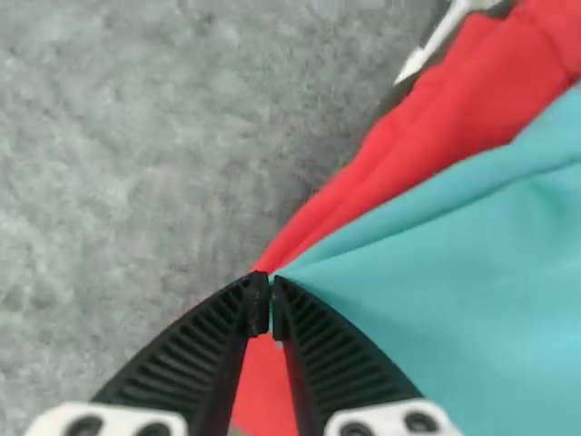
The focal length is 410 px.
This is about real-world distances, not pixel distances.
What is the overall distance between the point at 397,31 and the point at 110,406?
148 mm

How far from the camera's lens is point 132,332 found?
16.7 centimetres

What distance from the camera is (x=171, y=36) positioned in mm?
144

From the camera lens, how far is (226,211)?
160mm

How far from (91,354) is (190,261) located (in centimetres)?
5.6

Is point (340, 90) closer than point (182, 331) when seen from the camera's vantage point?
No

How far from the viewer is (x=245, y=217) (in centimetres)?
16.2

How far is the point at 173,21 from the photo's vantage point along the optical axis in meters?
0.143

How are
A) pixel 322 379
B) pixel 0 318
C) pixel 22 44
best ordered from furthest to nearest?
pixel 0 318, pixel 22 44, pixel 322 379

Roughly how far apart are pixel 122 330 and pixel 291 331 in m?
0.094

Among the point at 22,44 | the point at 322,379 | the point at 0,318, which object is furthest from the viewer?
the point at 0,318

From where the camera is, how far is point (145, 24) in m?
0.142

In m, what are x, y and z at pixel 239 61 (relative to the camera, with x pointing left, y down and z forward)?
(0.022, -0.057, 0.148)

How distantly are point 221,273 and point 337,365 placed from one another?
0.084m

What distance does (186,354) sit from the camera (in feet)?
0.309

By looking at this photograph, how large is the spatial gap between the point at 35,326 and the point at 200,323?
0.097 meters

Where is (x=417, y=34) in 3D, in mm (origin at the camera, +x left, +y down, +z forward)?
(-44, -68, 153)

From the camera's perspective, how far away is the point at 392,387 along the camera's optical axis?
86 millimetres

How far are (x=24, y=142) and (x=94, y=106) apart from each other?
1.11 inches

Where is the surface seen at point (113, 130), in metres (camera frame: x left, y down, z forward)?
(0.067, -0.032, 0.149)

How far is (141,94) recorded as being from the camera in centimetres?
14.7

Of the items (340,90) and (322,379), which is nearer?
(322,379)

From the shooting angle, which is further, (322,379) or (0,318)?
(0,318)
